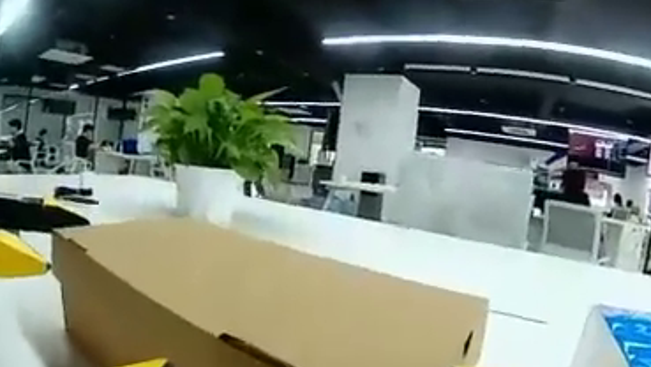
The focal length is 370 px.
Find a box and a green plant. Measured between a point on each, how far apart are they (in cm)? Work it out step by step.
Box: at (309, 360), depth ≈ 12.2 cm
Green plant: at (210, 127), depth ≈ 74.5 cm
Gap in the image plane ≈ 28.6 cm
Depth gap = 74.5 − 12.2 = 62.3 cm
Distance = √(gap in the image plane² + depth gap²) = √(28.6² + 62.3²) = 68.6 cm
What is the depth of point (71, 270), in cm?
22.8
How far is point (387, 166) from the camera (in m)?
5.386
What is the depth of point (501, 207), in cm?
104.4
